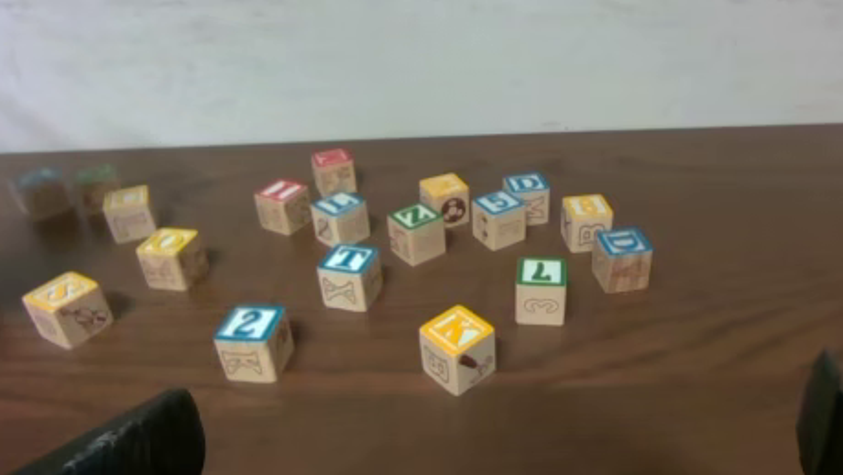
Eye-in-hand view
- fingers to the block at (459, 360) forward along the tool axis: 18 centimetres.
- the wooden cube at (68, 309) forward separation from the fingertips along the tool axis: 22 centimetres.
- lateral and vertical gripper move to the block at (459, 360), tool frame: Left: 2 centimetres, then down: 12 centimetres.
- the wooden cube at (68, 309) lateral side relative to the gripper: Left.
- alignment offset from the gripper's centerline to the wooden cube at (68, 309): Left: 25 centimetres, then down: 11 centimetres.
